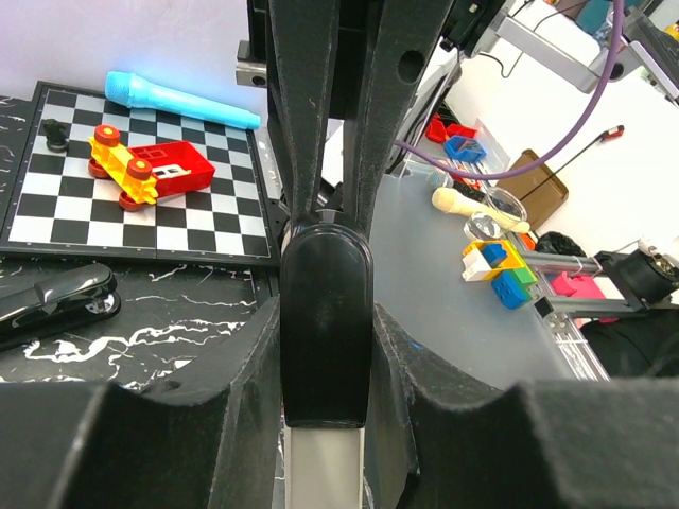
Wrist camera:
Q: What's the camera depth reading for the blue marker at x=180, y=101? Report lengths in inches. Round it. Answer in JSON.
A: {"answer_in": 25}
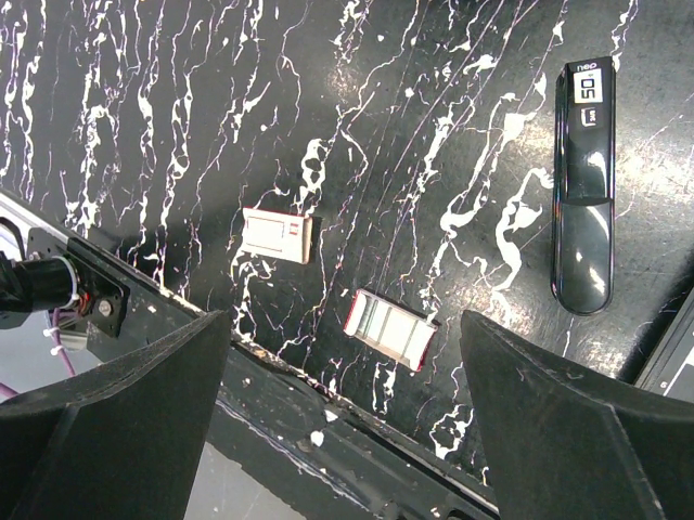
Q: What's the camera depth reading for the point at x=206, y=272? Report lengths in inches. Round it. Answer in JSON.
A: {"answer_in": 17}
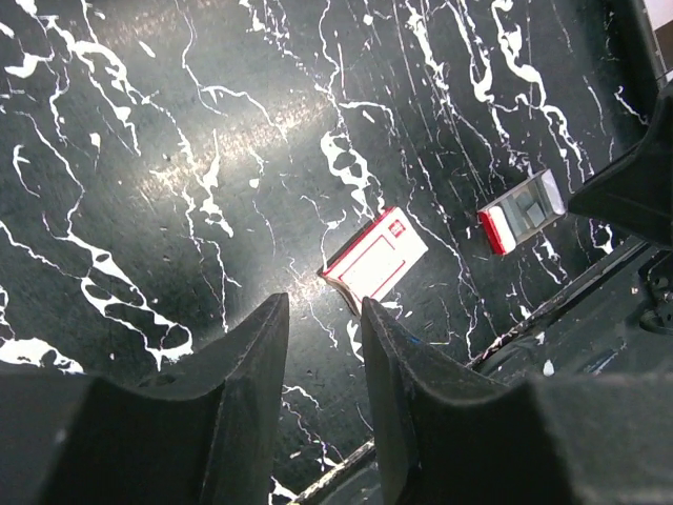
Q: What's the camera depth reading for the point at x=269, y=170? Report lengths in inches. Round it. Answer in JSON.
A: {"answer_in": 10}
